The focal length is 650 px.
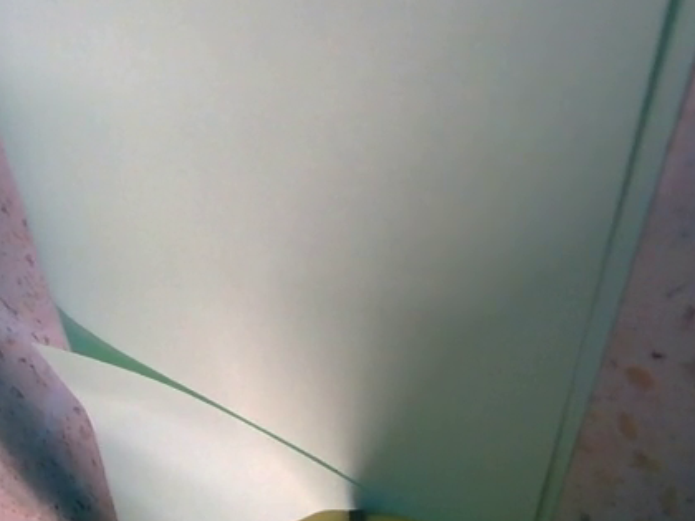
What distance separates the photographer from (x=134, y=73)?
0.081 meters

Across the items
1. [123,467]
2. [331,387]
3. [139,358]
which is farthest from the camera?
[123,467]

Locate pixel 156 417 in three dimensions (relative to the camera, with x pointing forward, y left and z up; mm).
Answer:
(118, 35, -29)

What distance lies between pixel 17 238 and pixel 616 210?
0.113 metres

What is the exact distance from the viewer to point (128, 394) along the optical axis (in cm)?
12.2

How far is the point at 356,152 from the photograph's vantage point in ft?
0.210

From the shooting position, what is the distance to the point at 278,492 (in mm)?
102

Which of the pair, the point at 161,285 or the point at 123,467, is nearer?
the point at 161,285

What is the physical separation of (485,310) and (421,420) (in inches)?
0.74

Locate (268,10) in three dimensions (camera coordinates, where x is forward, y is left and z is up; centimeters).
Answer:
(6.4, 0.8, 2.4)

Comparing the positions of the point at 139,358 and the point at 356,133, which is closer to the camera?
the point at 356,133

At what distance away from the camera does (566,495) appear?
2.58 inches

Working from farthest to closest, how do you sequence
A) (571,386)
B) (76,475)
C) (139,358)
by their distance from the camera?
1. (76,475)
2. (139,358)
3. (571,386)

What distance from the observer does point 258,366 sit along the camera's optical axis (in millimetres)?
90

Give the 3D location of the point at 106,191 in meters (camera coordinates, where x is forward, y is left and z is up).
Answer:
(0.096, 0.035, 0.010)

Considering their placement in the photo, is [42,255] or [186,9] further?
[42,255]

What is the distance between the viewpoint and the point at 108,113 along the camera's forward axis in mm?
88

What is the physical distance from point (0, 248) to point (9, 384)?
0.055m

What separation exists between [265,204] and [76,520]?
15.5cm

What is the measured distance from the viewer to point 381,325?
0.072 metres

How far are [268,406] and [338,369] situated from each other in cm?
1.8

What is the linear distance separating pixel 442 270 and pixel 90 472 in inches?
5.17

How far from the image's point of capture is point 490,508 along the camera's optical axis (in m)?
0.073
